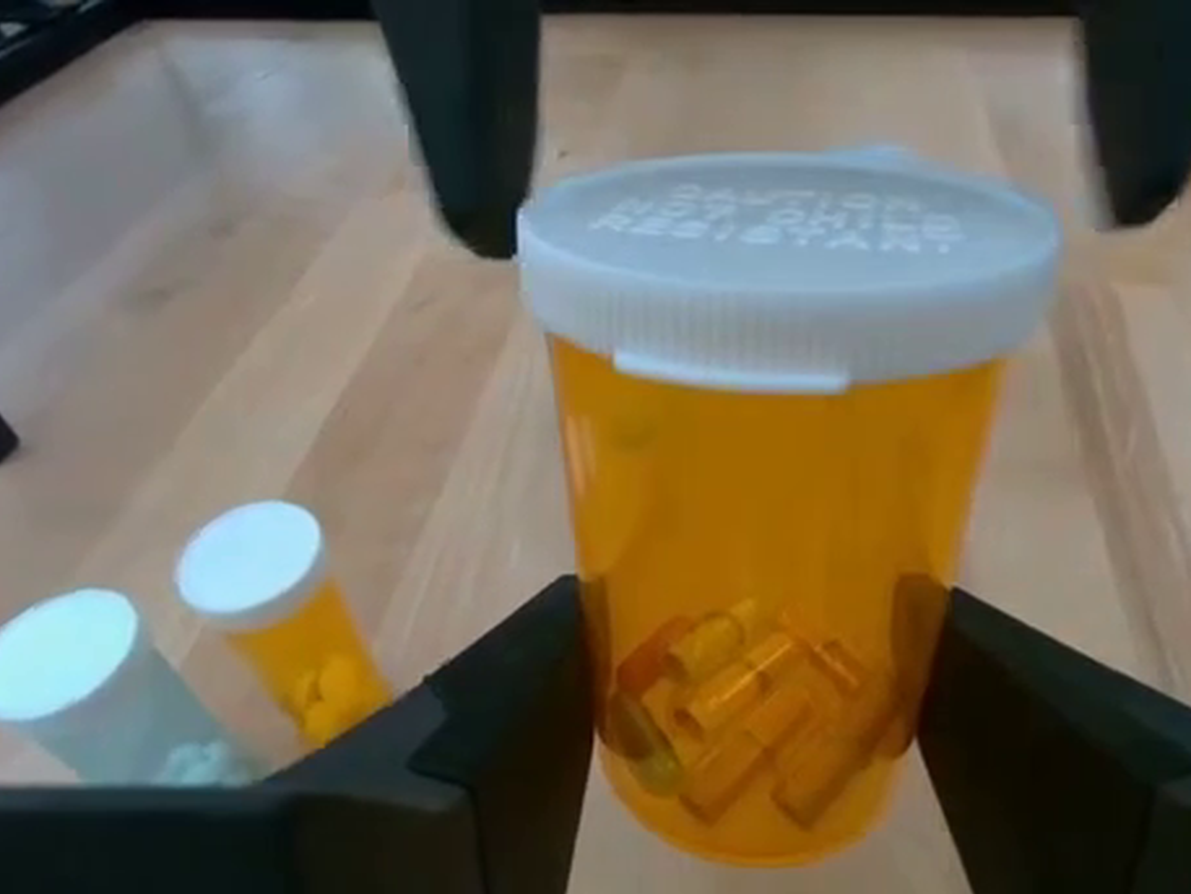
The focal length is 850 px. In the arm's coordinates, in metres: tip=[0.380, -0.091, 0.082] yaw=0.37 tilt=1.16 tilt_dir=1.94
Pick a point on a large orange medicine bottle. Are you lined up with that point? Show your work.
Large orange medicine bottle: pixel (776, 495)
Where the gripper would land, going straight down: (742, 622)
Gap right in the image ~ -0.001 m
Gap up in the image ~ -0.020 m, after correcting for the viewing angle (in raw pixels, the point is above the landing spot)
Image right, in the arm's axes = (cos(yaw), sin(yaw)) = (cos(0.37), sin(0.37)) = (0.932, 0.362)
Image up, in the arm's axes = (-sin(yaw), cos(yaw)) = (-0.362, 0.932)
Move = gap right * image right + gap up * image up = -0.001 * (0.932, 0.362) + (-0.020) * (-0.362, 0.932) = (0.006, -0.019) m
New position = tip + move = (0.380, -0.091) + (0.006, -0.019) = (0.386, -0.110) m
Length of the move = sqrt(0.006**2 + (-0.019)**2) = 0.01992 m
Lined up (within 0.02 m)? 0.01992 < 0.02, so yes
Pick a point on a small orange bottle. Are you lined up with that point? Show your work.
Small orange bottle: pixel (271, 612)
Where the gripper would land, going straight down: (742, 622)
Gap right in the image ~ -0.080 m
Gap up in the image ~ 0.026 m
Image right, in the arm's axes = (cos(yaw), sin(yaw)) = (cos(0.37), sin(0.37)) = (0.932, 0.362)
Image up, in the arm's axes = (-sin(yaw), cos(yaw)) = (-0.362, 0.932)
Move = gap right * image right + gap up * image up = -0.080 * (0.932, 0.362) + 0.026 * (-0.362, 0.932) = (-0.084, -0.005) m
New position = tip + move = (0.380, -0.091) + (-0.084, -0.005) = (0.296, -0.096) m
Length of the move = sqrt((-0.084)**2 + (-0.005)**2) = 0.084 m
Lined up (within 0.02 m)? 0.084 >= 0.02, so no
